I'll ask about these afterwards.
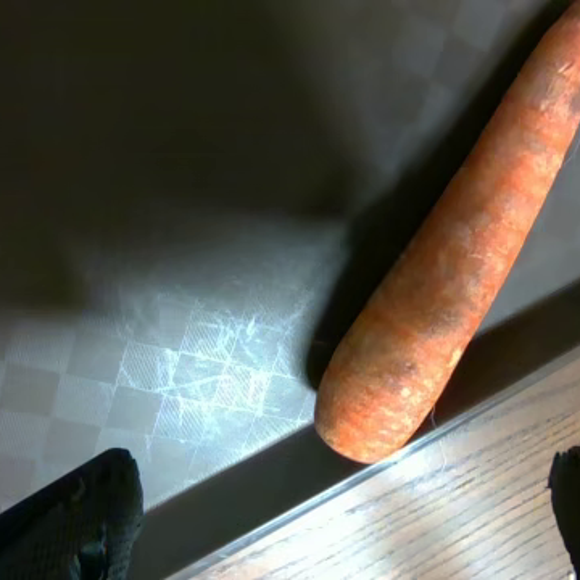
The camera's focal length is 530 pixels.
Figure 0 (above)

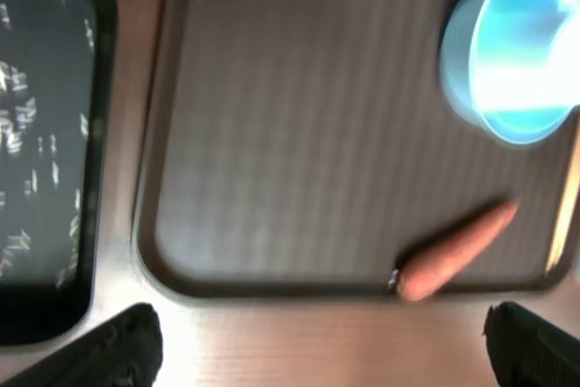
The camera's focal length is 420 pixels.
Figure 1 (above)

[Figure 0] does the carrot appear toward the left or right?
Right
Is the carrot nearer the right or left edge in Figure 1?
Right
